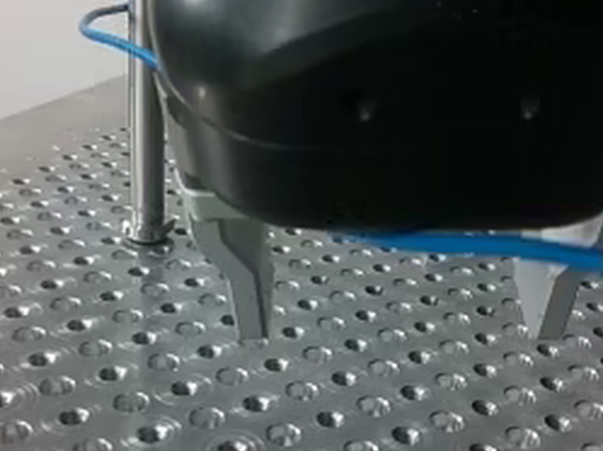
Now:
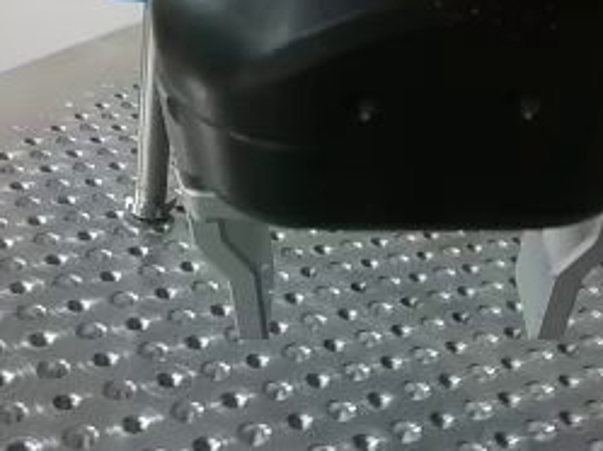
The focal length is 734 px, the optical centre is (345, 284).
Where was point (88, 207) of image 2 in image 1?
[83, 235]
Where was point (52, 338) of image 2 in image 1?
[53, 357]
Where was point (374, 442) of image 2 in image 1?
[414, 434]
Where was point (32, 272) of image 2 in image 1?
[28, 297]
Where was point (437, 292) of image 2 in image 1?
[456, 289]
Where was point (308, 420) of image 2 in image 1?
[340, 418]
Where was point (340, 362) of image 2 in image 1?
[365, 360]
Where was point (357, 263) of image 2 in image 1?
[368, 268]
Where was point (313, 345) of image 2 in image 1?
[334, 346]
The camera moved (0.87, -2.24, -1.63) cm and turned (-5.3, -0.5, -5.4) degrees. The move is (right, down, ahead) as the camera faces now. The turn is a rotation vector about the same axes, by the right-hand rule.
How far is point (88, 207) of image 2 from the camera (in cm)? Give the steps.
In image 1: (83, 235)
Lens distortion: small
Corrected for the turn = (83, 235) rotated by (5.3, 0.5, 5.4) degrees = (96, 142)
Parallax in y = 142 - 207 = -65 px
Pixels from centre = 142 - 284 = -142 px
Depth = (focal length * move down - pixels from centre * move ahead) / parallax = (734 * (-2.24) - (-142) * (-1.63)) / (-65) = (-1644.16 - 231.46) / (-65) = -1875.62 / (-65) = 28.9 cm
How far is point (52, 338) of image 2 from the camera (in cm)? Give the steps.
In image 1: (53, 357)
Lens distortion: small
Corrected for the turn = (53, 357) rotated by (5.3, 0.5, 5.4) degrees = (59, 262)
Parallax in y = 262 - 338 = -76 px
Pixels from centre = 262 - 284 = -22 px
Depth = (focal length * move down - pixels from centre * move ahead) / parallax = (734 * (-2.24) - (-22) * (-1.63)) / (-76) = (-1644.16 - 35.86) / (-76) = -1680.02 / (-76) = 22.1 cm
